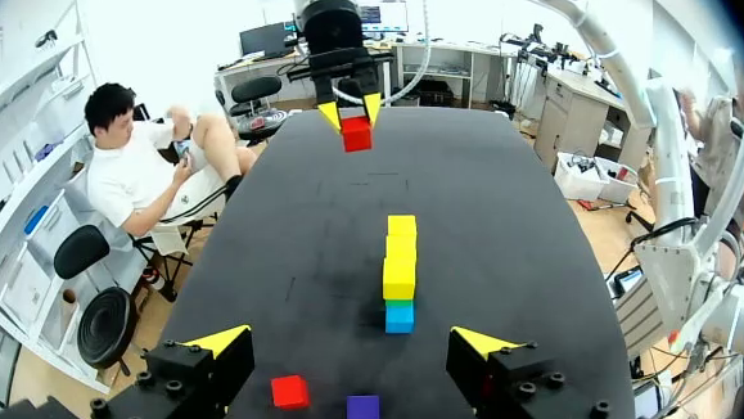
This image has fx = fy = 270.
Check which of the purple cube at 364,406 and the blue cube at 397,310 is farther from the camera. The blue cube.
Would you mind estimating how wide the yellow cube at 397,270 is? No need to be exact. ~0.03 m.
